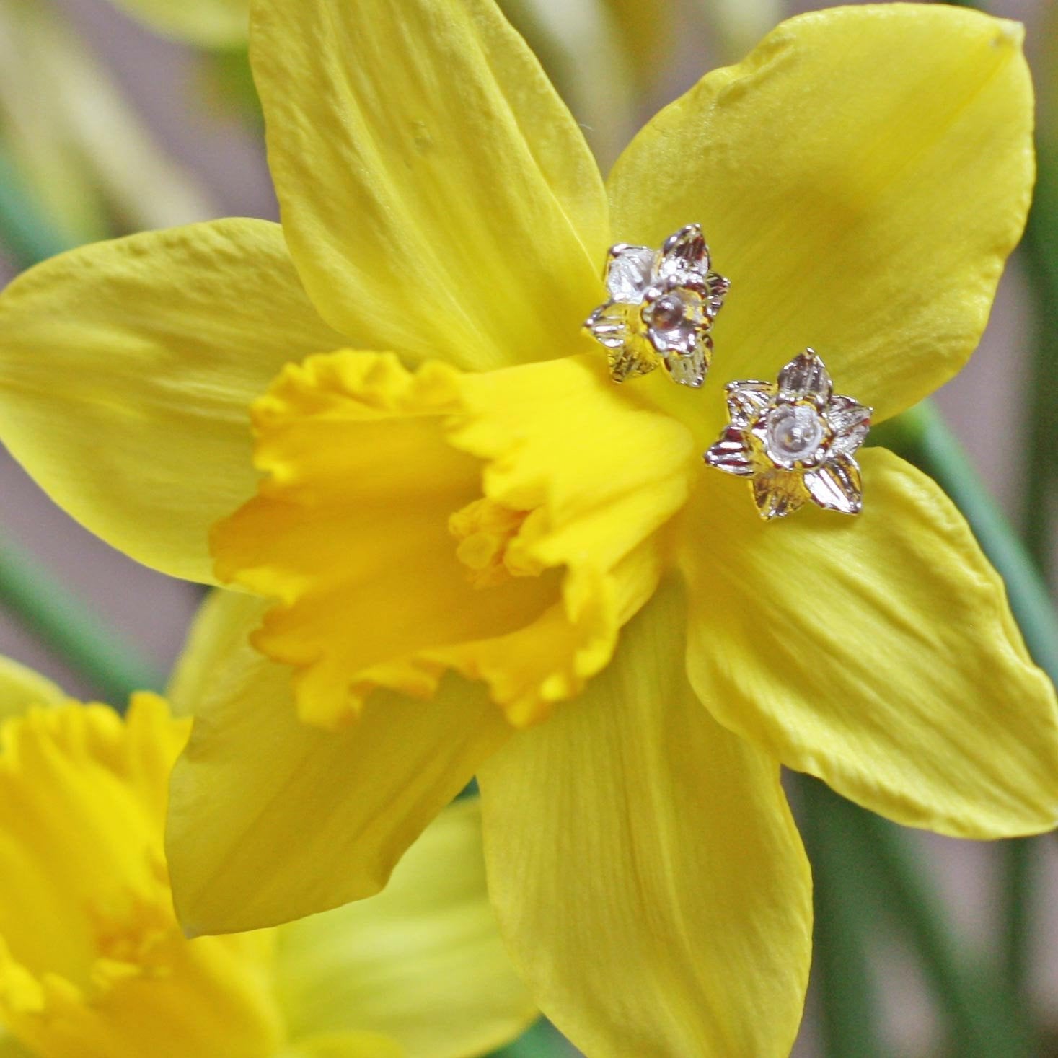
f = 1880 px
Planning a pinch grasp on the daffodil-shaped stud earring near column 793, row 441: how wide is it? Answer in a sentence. The daffodil-shaped stud earring near column 793, row 441 is roughly 1.0 cm across.
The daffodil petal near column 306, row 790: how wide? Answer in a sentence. Measured across, the daffodil petal near column 306, row 790 comes to 2.3 cm.
